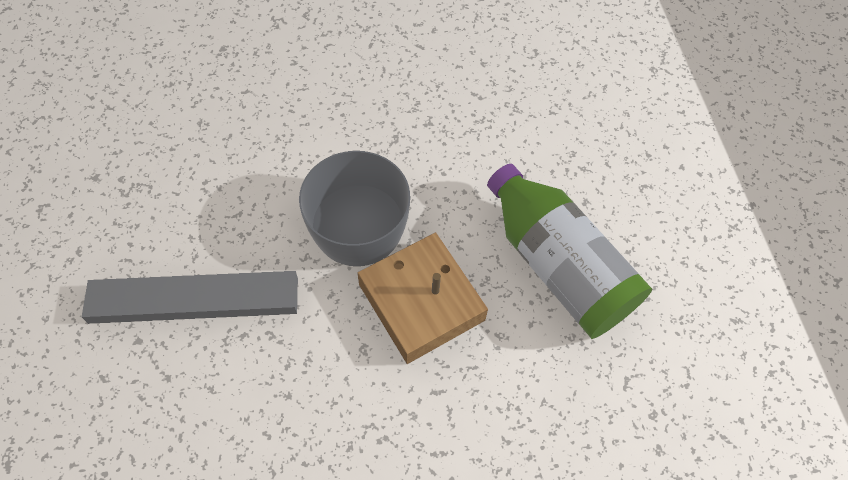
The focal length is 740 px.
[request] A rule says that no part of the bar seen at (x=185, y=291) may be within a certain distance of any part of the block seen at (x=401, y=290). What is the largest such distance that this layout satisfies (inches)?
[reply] roughly 2in
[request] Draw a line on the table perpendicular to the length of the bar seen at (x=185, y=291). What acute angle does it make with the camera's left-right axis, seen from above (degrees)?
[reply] roughly 84 degrees
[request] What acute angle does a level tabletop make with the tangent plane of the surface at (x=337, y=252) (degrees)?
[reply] roughly 84 degrees
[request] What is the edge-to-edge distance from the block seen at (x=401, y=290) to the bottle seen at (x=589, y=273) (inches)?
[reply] roughly 2in
